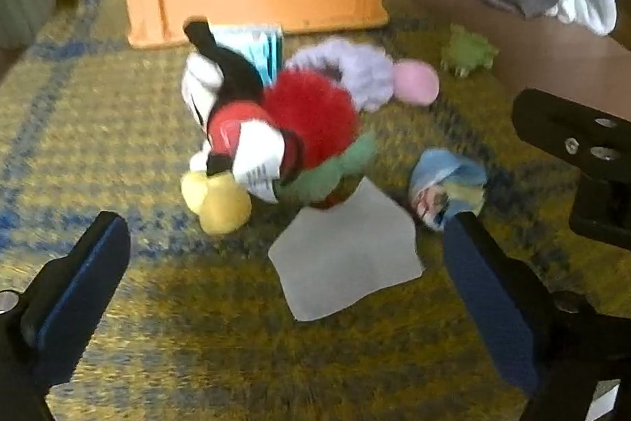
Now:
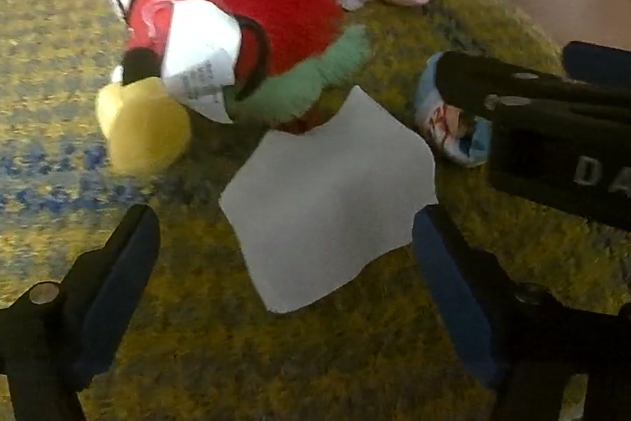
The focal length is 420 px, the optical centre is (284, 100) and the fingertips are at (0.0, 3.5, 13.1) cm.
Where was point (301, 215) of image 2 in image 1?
[321, 263]
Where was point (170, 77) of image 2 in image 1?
[239, 173]
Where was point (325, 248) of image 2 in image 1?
[336, 285]
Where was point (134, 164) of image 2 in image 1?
[214, 229]
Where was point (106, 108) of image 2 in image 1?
[190, 189]
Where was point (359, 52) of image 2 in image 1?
[371, 150]
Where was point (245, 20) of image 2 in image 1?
[287, 132]
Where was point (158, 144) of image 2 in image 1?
[230, 216]
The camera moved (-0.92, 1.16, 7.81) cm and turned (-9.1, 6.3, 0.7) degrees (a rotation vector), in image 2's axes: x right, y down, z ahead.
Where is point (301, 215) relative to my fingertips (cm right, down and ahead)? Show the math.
In image 1: (321, 263)
Lens distortion: too large to triangulate
Estimated depth ~ 13.4 cm
Right of the camera = (x - centre x) * depth / focal length = (301 - 284) * 13.4 / 420 = 0.5 cm
Down from the camera = (y - centre y) * depth / focal length = (215 - 100) * 13.4 / 420 = 3.7 cm
Offset = (right, down, depth) - fingertips = (0.5, 3.7, 13.4) - (0.0, 3.5, 13.1) = (0.5, 0.2, 0.3) cm
Between the fingers? yes
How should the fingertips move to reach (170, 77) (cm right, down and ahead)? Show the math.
In image 1: (239, 173)
Lens distortion: small
With the camera's turn undone = (239, 173) rotated by (9.1, -6.3, -0.7) degrees = (193, 107)
Parallax in y = 107 - 77 = 30 px
Pixels from centre = 107 - 100 = 7 px
Depth = (focal length * move down - pixels from centre * move ahead) / parallax = (420 * 1.16 - 7 * 7.81) / 30 = (487.2 - 54.67) / 30 = 432.53 / 30 = 14.4 cm
Right of the camera = (x - centre x) * depth / focal length = (170 - 284) * 14.4 / 420 = -3.9 cm
Down from the camera = (y - centre y) * depth / focal length = (77 - 100) * 14.4 / 420 = -0.8 cm
Offset = (right, down, depth) - fingertips = (-3.9, -0.8, 14.4) - (0.0, 3.5, 13.1) = (-3.9, -4.3, 1.3) cm
Between the fingers? no
